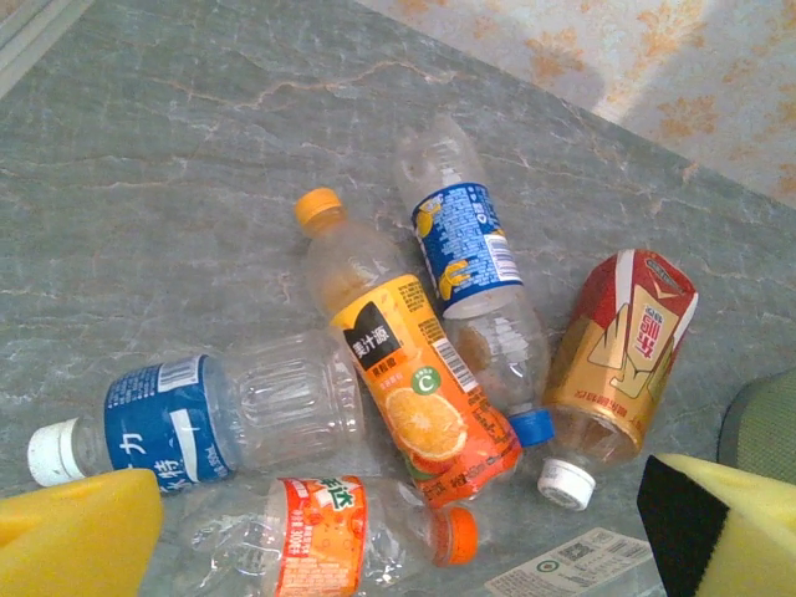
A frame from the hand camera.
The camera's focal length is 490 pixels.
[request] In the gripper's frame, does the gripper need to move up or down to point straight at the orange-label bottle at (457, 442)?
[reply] down
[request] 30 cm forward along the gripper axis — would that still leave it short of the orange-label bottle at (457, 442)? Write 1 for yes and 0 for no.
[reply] 0
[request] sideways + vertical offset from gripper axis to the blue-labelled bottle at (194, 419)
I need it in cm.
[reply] left by 9.4 cm / down by 7.6 cm
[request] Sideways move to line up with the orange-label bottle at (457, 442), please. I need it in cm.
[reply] right by 3.1 cm
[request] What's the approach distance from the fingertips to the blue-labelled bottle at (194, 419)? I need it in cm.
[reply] roughly 10.8 cm
